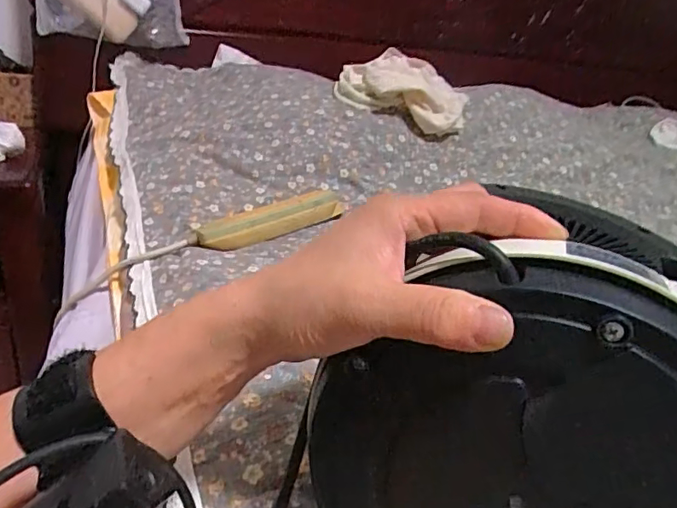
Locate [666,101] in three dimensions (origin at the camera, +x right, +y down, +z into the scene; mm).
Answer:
(838, -389, 1393)

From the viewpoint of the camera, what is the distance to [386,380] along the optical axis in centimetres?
23.7

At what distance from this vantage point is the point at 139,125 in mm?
857

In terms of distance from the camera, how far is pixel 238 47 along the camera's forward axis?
1.10 m

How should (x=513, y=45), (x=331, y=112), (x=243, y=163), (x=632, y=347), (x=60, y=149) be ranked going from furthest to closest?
1. (x=513, y=45)
2. (x=60, y=149)
3. (x=331, y=112)
4. (x=243, y=163)
5. (x=632, y=347)

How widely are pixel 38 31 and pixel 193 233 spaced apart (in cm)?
63.5

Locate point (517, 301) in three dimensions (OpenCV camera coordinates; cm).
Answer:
(6.8, 1.8, 20.8)

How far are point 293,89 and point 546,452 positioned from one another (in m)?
0.76

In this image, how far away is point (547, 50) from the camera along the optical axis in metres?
1.29

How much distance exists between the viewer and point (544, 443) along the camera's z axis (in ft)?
0.74

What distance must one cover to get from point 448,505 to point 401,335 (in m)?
0.09

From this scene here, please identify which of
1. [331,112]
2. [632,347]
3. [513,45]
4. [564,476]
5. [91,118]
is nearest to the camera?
[632,347]

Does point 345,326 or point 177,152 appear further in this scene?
point 177,152

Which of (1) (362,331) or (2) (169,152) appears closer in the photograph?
(1) (362,331)

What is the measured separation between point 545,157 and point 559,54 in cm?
57.9

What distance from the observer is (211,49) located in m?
1.07

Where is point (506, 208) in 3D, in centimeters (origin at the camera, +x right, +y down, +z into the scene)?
(7.7, -2.1, 25.0)

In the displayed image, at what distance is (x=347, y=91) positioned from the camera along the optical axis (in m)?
0.84

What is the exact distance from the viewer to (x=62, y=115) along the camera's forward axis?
1.04 metres

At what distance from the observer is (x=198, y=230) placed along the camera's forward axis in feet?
1.99

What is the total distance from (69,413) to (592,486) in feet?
0.73

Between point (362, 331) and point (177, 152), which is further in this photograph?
point (177, 152)

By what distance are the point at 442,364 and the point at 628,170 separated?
812mm
